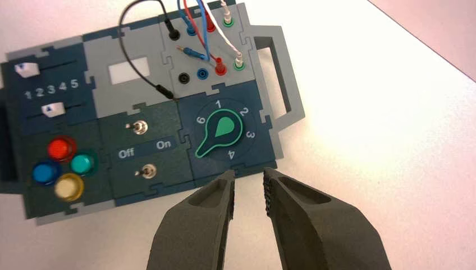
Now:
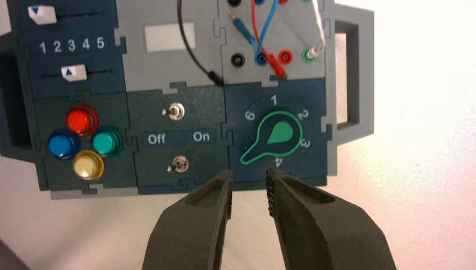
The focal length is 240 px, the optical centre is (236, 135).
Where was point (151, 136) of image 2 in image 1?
[122, 152]
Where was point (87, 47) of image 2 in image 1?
[64, 89]
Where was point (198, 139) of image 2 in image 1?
[161, 147]
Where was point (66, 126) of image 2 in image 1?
[48, 155]
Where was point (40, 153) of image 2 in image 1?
[26, 184]
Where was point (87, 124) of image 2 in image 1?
[67, 150]
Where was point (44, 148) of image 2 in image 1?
[29, 178]
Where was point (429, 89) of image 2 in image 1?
[357, 81]
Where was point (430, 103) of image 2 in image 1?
[361, 93]
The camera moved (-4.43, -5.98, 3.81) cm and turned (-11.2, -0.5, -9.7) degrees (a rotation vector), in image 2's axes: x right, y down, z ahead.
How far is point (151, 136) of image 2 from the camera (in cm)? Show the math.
In image 1: (122, 152)
Lens distortion: small
Without the rotation = (122, 152) rotated by (11.2, 0.5, 9.7) degrees = (126, 86)
Parallax in y = 86 - 136 = -50 px
Pixels from centre = 86 - 135 = -49 px
Depth = (focal length * move down - pixels from centre * move ahead) / parallax = (240 * (-5.98) - (-49) * 3.81) / (-50) = (-1435.2 - (-186.69)) / (-50) = -1248.51 / (-50) = 25.0 cm
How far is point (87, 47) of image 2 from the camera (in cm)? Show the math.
In image 1: (64, 89)
Lens distortion: small
Without the rotation = (64, 89) rotated by (11.2, 0.5, 9.7) degrees = (70, 7)
Parallax in y = 7 - 47 = -40 px
Pixels from centre = 7 - 135 = -128 px
Depth = (focal length * move down - pixels from centre * move ahead) / parallax = (240 * (-5.98) - (-128) * 3.81) / (-40) = (-1435.2 - (-487.68)) / (-40) = -947.52 / (-40) = 23.7 cm
